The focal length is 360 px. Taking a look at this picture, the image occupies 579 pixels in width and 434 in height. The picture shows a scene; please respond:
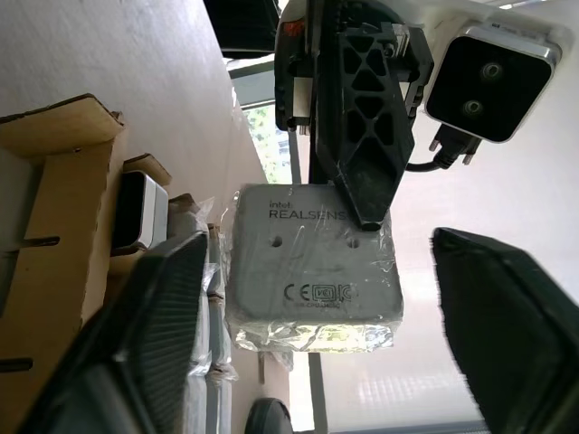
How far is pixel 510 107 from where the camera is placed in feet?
0.468

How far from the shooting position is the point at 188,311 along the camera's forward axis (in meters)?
0.086

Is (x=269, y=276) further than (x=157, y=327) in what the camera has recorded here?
Yes

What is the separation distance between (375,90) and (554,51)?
0.251ft

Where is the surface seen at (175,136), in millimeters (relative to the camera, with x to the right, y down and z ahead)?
(-105, -77, 339)

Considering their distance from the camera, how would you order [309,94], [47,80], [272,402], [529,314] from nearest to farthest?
[529,314]
[309,94]
[47,80]
[272,402]

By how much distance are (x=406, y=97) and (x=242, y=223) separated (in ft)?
0.277

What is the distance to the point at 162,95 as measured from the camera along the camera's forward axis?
0.325 meters

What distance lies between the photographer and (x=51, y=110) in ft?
0.461

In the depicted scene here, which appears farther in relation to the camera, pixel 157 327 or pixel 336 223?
pixel 336 223

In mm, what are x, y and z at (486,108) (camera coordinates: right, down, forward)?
(83, -45, 147)

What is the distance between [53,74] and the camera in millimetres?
190

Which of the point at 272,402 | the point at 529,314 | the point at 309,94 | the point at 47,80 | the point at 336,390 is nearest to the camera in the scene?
the point at 529,314

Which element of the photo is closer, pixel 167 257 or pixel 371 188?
pixel 167 257

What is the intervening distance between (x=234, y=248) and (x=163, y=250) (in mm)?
25

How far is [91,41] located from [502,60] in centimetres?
23.3

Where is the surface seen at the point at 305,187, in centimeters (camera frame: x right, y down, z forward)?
(0.6, -0.9, 10.7)

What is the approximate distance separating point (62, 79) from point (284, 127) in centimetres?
13.7

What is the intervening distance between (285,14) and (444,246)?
10.3 centimetres

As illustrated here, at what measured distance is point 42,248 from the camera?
147 millimetres

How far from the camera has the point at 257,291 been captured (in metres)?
0.092

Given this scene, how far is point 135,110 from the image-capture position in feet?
0.890

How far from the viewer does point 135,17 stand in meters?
0.294
